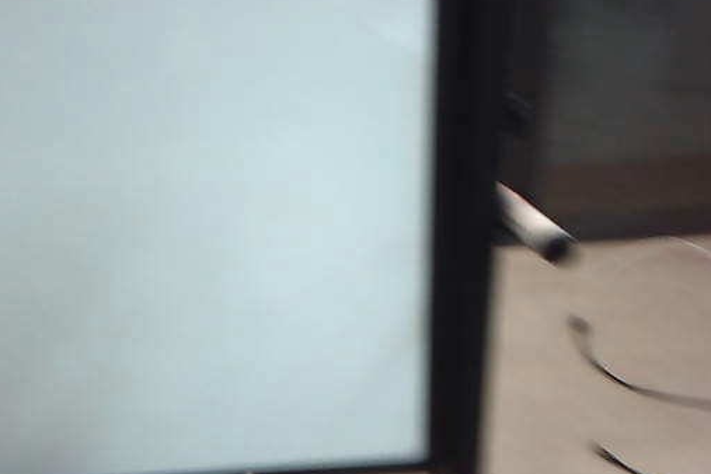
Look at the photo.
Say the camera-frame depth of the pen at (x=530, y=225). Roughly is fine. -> Roughly 30 cm from the viewpoint.
